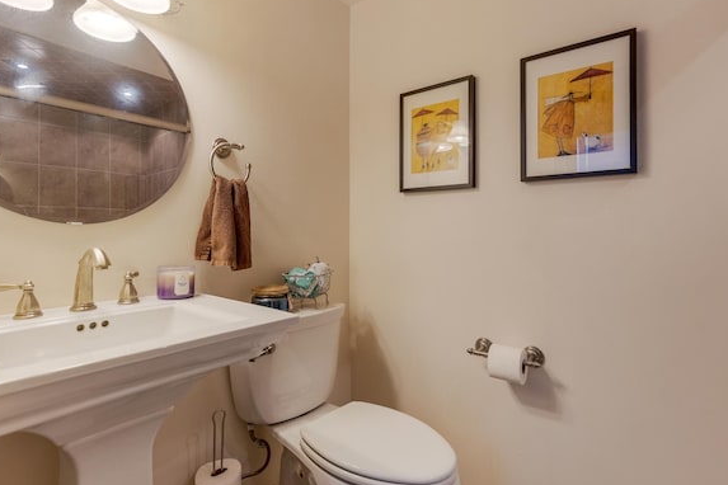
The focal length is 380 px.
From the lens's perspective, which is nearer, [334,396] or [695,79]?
[695,79]

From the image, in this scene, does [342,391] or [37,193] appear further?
[342,391]

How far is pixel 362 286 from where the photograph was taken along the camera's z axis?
184 centimetres

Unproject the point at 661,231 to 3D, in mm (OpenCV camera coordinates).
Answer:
(866, -30, 1162)

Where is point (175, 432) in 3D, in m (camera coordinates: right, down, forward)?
(-0.60, 0.60, 1.18)

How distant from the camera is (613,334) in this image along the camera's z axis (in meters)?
1.23

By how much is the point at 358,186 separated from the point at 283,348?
2.91 ft

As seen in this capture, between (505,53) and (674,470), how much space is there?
143cm

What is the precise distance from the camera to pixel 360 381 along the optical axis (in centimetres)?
186

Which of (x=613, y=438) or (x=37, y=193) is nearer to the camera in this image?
(x=37, y=193)

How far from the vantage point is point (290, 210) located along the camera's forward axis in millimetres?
1584

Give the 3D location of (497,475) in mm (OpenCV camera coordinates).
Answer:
(496, 873, 1439)

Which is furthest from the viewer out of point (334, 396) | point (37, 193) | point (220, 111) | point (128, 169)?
point (334, 396)

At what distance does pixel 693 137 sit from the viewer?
112 centimetres

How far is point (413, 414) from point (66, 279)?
1.37 m

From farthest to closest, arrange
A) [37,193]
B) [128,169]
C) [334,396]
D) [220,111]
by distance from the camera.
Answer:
[334,396] > [220,111] > [128,169] > [37,193]

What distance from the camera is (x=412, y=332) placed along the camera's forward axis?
1662 mm

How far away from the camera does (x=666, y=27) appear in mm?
1159

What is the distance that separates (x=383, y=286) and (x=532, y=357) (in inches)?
26.8

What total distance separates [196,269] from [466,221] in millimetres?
1005

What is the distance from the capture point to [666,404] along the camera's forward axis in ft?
3.77

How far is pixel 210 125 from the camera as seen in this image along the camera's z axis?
1.30 metres

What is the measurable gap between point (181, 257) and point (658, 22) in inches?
62.9
